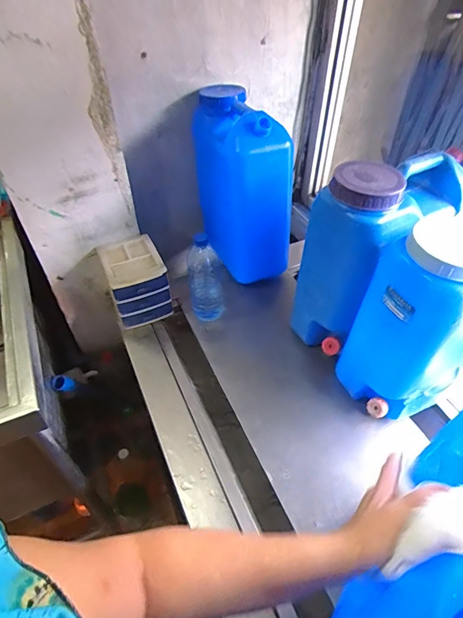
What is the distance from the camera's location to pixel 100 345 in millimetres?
1231

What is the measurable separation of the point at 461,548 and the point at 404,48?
4.637ft

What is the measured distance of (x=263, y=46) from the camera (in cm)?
105.9

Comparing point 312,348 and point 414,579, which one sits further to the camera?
point 312,348

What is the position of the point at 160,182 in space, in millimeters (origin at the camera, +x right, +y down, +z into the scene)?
(-223, -399, 1235)

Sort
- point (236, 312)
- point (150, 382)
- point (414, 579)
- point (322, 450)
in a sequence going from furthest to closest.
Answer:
1. point (236, 312)
2. point (150, 382)
3. point (322, 450)
4. point (414, 579)

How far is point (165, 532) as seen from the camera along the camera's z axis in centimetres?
37.7

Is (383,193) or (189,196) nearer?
(383,193)

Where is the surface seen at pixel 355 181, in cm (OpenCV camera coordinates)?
(20.9, -21.6, 66.2)

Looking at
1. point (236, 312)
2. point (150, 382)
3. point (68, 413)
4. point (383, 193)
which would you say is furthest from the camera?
point (68, 413)

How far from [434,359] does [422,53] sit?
1.106 metres

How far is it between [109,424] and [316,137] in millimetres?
1161

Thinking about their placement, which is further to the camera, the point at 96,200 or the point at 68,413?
the point at 68,413

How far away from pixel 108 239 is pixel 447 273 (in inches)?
31.16

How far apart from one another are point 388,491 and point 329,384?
19.31 inches

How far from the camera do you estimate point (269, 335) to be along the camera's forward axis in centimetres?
100.8

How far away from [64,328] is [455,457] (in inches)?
41.29

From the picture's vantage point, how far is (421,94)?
1307 millimetres

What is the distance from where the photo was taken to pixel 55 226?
937 mm

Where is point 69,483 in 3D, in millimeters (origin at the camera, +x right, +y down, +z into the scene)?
(-323, 349, 784)

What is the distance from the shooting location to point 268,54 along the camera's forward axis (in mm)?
1079

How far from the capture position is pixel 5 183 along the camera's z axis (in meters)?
0.824

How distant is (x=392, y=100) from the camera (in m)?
1.344
